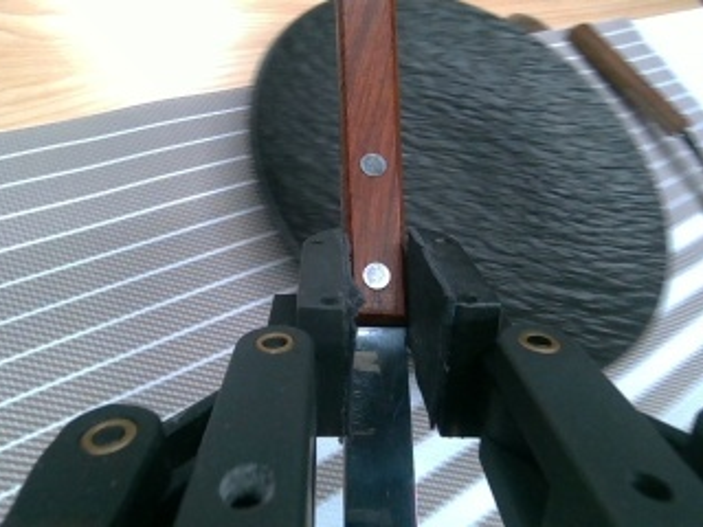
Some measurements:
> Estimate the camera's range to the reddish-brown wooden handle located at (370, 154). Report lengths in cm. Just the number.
10.2
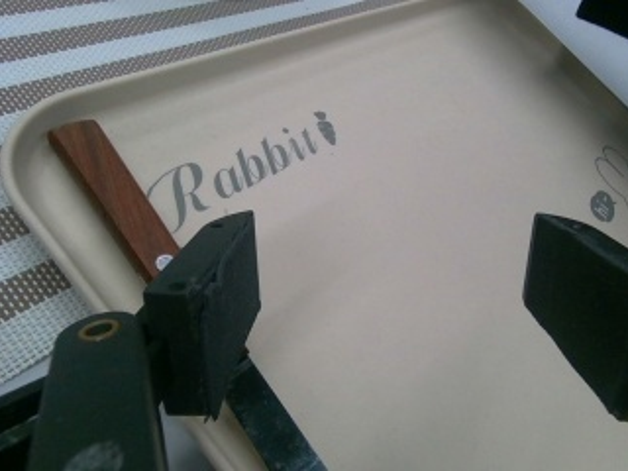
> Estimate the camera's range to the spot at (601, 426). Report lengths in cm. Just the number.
17.6
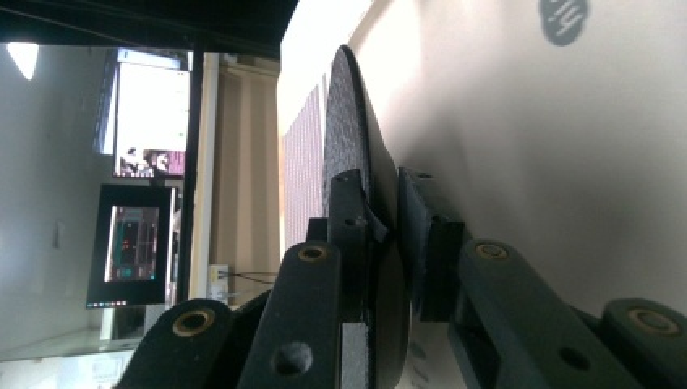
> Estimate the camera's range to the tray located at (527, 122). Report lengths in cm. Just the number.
15.9
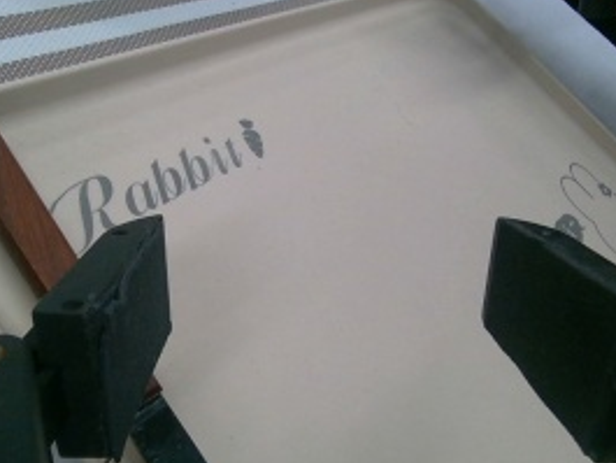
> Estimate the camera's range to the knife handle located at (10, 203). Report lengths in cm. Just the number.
13.9
